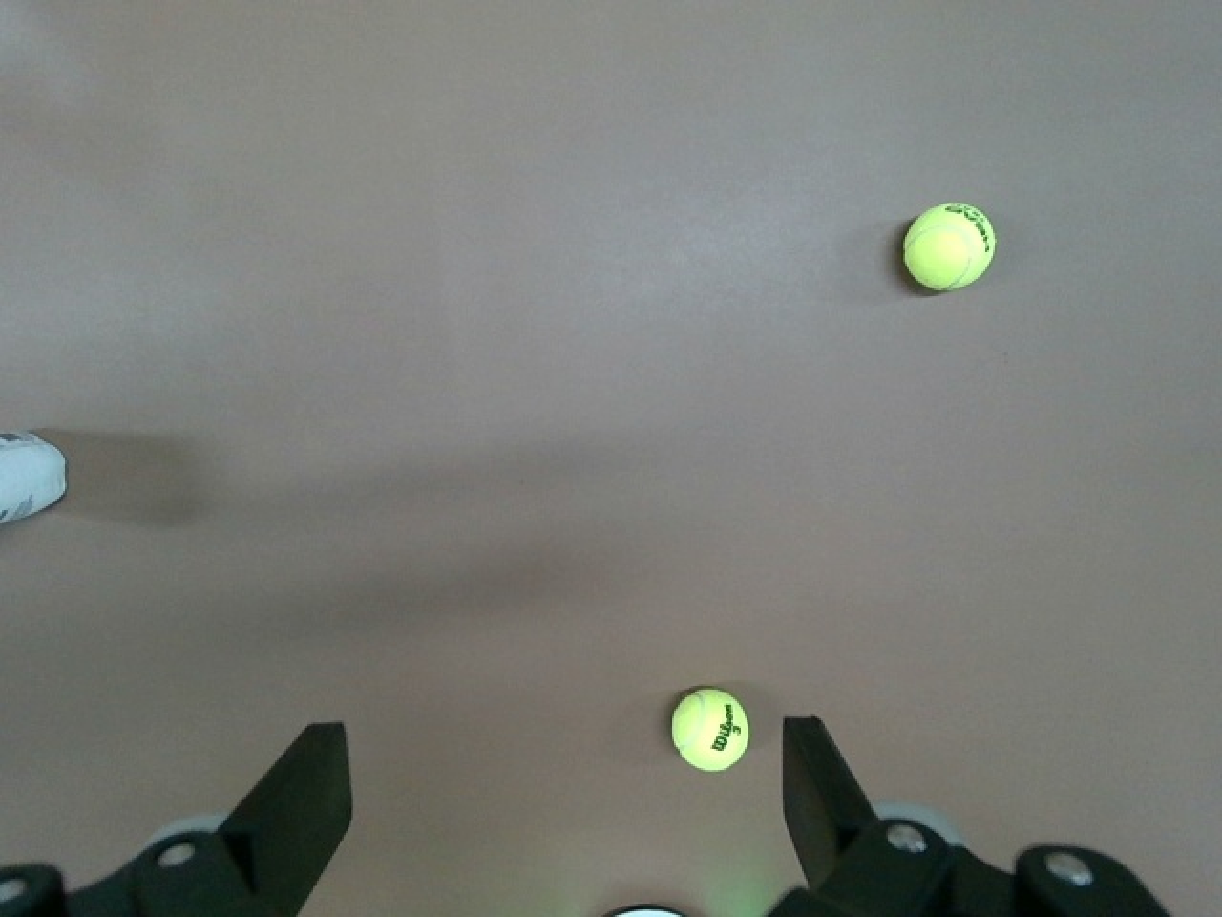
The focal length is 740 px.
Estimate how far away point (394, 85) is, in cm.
59.3
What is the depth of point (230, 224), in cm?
61.2
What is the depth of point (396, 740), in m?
0.696
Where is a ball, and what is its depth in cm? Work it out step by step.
Position in the image: (951, 239)
Opposite edges: (904, 246), (995, 246)
Size in pixels = 995 − 904 = 91 px
True size ≈ 6.9 cm
Distance = focal length × true size / size in pixels = 740 × 6.9 / 91 = 56.1 cm
